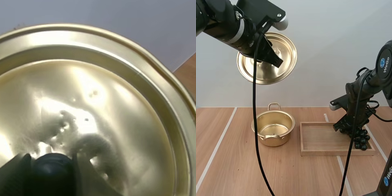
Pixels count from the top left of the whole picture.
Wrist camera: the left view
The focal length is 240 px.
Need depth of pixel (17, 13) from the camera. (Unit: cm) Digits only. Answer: 29.9
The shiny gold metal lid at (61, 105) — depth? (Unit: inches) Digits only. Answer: 5.7
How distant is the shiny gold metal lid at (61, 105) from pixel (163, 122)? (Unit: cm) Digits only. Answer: 6.2
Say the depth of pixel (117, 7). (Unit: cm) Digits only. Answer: 39.1
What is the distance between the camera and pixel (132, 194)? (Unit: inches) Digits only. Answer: 5.4
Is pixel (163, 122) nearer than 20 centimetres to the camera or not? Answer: yep
